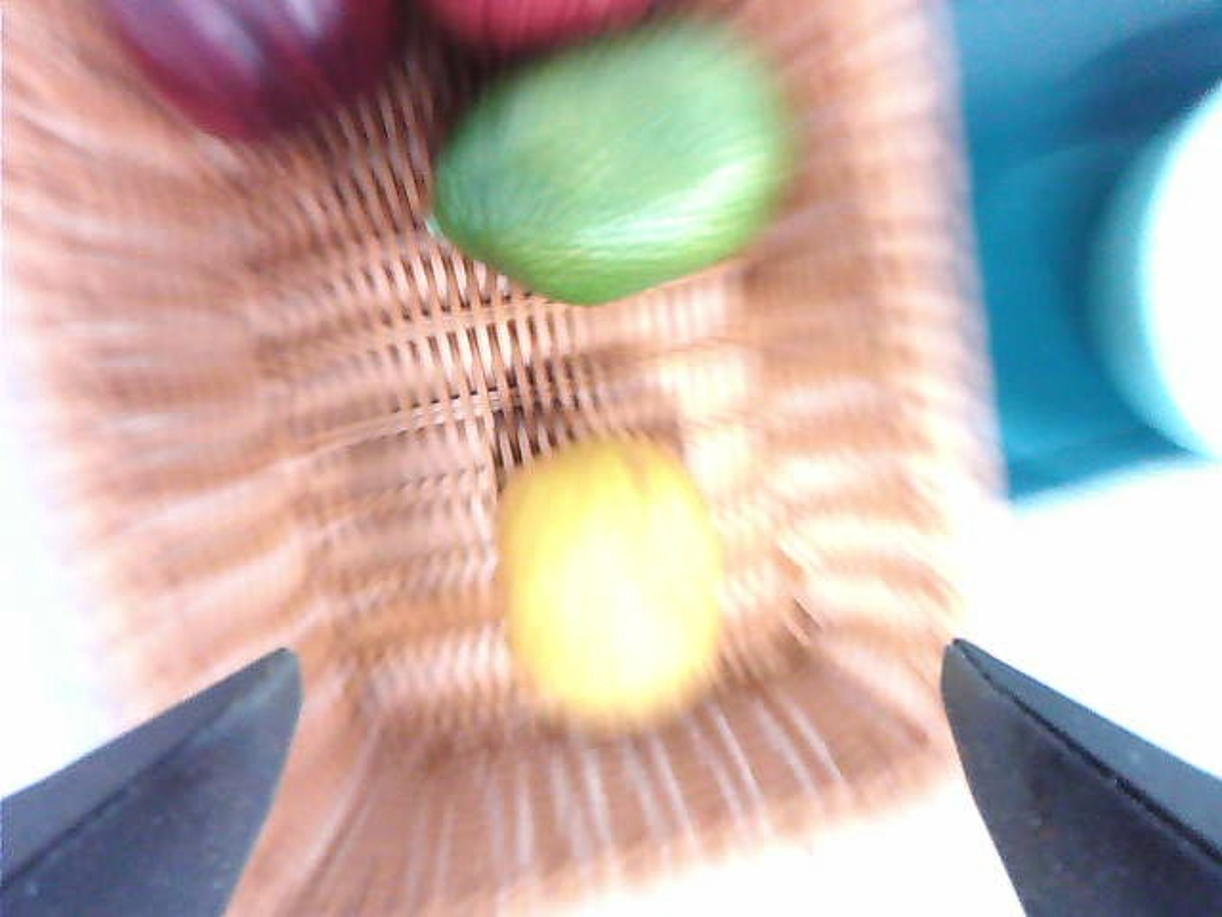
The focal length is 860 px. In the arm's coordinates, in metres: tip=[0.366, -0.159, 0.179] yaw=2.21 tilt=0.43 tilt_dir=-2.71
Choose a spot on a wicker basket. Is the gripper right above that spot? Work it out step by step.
Wicker basket: pixel (294, 396)
Going straight down, the gripper lands at: (593, 601)
Offset right in the image ≈ -0.084 m
Offset up in the image ≈ 0.056 m
Image right, in the arm's axes = (cos(yaw), sin(yaw)) = (cos(2.21), sin(2.21)) = (-0.597, 0.803)
Image up, in the arm's axes = (-sin(yaw), cos(yaw)) = (-0.803, -0.597)
Move = offset right * image right + offset up * image up = -0.084 * (-0.597, 0.803) + 0.056 * (-0.803, -0.597) = (0.005, -0.101) m
Target = tip + move = (0.366, -0.159) + (0.005, -0.101) = (0.371, -0.260) m
Length of the move = sqrt(0.005^2 + (-0.101)^2) = 0.101 m
Lined up (within 0.02 m)? 0.101 >= 0.02, so no
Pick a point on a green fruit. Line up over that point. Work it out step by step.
Green fruit: pixel (621, 163)
Going straight down, the gripper lands at: (593, 601)
Offset right in the image ≈ 0.006 m
Offset up in the image ≈ 0.105 m
Image right, in the arm's axes = (cos(yaw), sin(yaw)) = (cos(2.21), sin(2.21)) = (-0.597, 0.803)
Image up, in the arm's axes = (-sin(yaw), cos(yaw)) = (-0.803, -0.597)
Move = offset right * image right + offset up * image up = 0.006 * (-0.597, 0.803) + 0.105 * (-0.803, -0.597) = (-0.088, -0.058) m
Target = tip + move = (0.366, -0.159) + (-0.088, -0.058) = (0.278, -0.217) m
Length of the move = sqrt((-0.088)^2 + (-0.058)^2) = 0.105 m
Lined up to begin with (within 0.02 m)? 0.105 >= 0.02, so no
